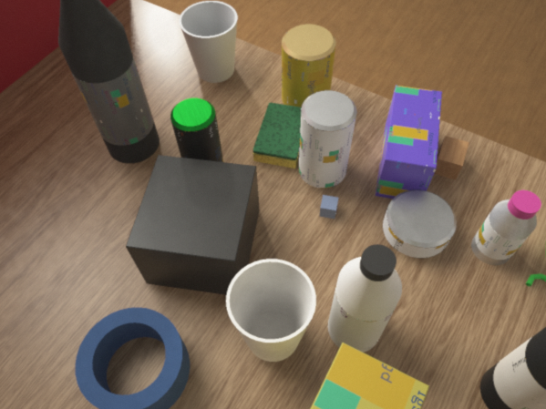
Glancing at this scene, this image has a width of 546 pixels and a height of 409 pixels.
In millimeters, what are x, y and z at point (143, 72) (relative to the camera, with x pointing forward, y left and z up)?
(811, 212, 216)

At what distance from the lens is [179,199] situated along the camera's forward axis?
0.552m

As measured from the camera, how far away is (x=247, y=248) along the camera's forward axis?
0.585 meters

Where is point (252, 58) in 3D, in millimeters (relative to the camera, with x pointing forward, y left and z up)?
(824, 35, 241)

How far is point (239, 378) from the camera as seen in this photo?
532 millimetres

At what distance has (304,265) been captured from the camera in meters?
0.609

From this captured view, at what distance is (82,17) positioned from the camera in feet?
1.733

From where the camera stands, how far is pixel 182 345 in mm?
512

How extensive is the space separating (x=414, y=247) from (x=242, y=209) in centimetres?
21.4

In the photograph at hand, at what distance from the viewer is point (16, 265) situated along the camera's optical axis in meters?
0.615

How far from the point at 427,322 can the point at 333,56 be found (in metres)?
0.371

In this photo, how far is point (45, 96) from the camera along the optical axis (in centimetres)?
78.5

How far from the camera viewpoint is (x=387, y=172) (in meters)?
0.620

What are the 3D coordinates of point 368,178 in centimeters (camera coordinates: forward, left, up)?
(68.2, -13.2, 3.5)
